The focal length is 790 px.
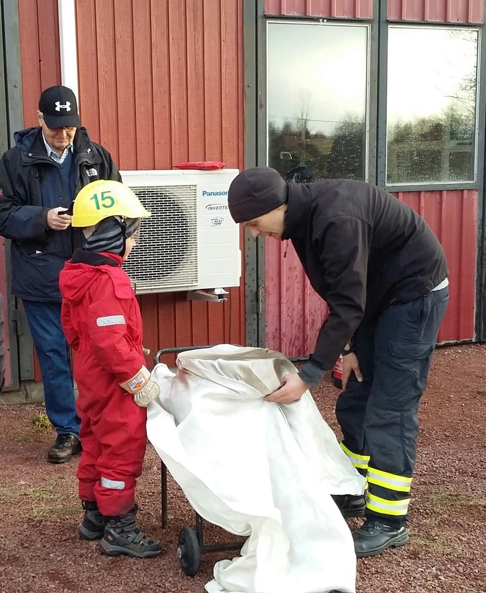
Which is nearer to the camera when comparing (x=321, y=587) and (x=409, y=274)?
(x=321, y=587)

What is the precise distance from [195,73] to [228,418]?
11.7ft

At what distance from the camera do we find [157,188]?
555 cm

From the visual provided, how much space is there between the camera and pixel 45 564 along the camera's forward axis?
3.49m

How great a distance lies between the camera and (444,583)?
331cm

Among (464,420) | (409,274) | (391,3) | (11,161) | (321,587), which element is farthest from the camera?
(391,3)

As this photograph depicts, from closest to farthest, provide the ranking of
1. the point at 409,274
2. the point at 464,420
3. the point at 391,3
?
the point at 409,274 < the point at 464,420 < the point at 391,3

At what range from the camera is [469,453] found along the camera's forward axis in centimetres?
496

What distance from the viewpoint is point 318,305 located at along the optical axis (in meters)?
6.73

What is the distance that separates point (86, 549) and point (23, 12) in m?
3.71

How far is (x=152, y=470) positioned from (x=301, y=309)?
96.9 inches

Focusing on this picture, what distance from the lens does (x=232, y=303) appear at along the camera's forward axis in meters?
6.43

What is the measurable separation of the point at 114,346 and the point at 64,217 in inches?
58.7

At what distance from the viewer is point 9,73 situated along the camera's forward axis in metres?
5.47

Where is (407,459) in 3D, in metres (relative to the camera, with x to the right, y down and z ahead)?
(0.75, 0.74, 3.60)

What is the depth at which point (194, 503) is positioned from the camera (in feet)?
10.0

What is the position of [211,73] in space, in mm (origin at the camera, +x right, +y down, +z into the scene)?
(-243, -1714, 6066)

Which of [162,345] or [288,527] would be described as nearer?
[288,527]

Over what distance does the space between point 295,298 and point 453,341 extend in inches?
69.1

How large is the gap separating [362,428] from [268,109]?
3289mm

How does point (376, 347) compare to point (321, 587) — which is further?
point (376, 347)

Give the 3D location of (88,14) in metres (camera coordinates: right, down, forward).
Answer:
(-1.09, -1.99, 5.59)

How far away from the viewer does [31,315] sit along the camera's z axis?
486 cm
